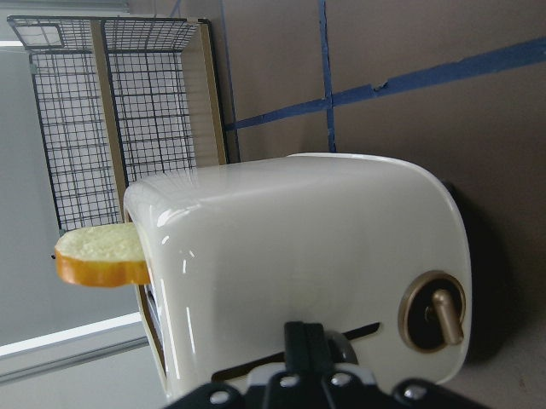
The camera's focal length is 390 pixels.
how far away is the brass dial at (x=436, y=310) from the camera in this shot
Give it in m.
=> around 0.18 metres
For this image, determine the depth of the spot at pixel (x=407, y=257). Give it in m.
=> around 0.18 metres
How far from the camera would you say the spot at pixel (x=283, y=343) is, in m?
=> around 0.16 metres
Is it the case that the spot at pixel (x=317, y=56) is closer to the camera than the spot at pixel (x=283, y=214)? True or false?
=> false
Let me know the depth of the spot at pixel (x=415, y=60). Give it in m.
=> around 0.23 metres
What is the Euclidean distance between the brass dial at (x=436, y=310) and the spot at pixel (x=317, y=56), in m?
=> around 0.22 metres
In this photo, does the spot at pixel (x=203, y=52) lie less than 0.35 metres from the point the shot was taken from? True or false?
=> false
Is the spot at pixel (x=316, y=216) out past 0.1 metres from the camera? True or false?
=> true
